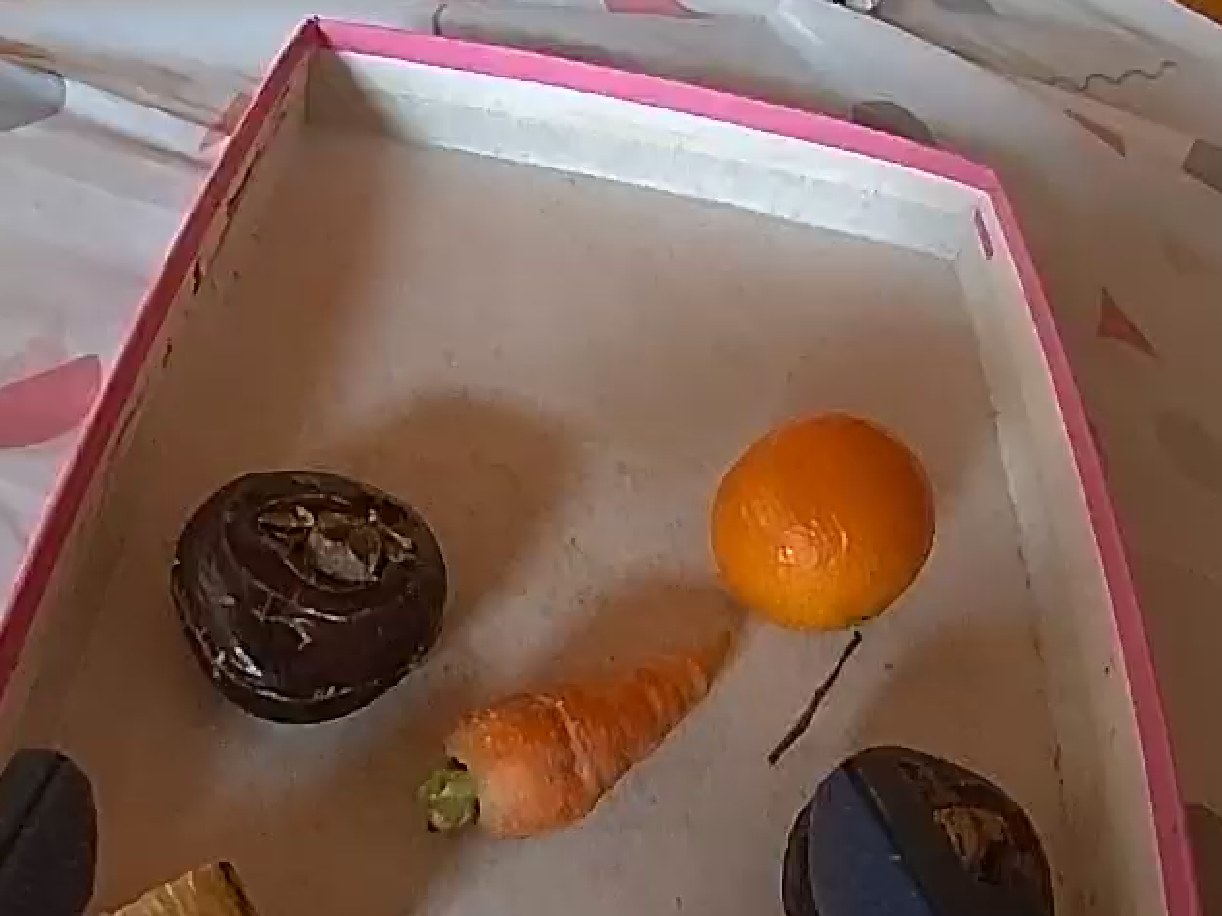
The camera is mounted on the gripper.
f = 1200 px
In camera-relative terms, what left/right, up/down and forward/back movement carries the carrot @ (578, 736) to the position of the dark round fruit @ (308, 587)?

Left: 1.6 inches, up: 0.9 inches, forward: 0.3 inches.

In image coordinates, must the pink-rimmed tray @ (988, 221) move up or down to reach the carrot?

Down.

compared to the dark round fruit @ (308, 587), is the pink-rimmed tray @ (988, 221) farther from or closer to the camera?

Farther.

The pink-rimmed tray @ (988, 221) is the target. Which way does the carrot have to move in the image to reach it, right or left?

Right.

